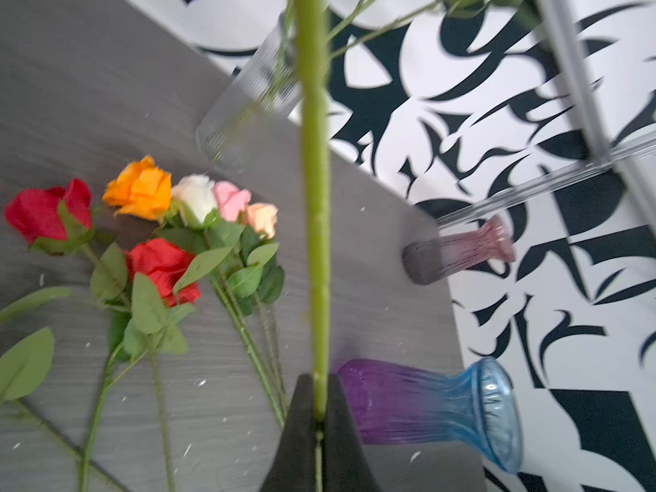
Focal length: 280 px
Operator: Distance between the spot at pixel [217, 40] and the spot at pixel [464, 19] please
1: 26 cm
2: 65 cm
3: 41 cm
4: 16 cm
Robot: 3
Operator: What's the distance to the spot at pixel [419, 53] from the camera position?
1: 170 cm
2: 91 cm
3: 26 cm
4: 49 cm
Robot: 4
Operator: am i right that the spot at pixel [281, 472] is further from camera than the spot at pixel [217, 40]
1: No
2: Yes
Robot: 1
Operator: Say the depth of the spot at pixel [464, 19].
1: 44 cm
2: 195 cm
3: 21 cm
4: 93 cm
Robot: 1
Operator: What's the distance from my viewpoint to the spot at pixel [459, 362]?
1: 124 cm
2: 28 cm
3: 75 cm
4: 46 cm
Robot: 3
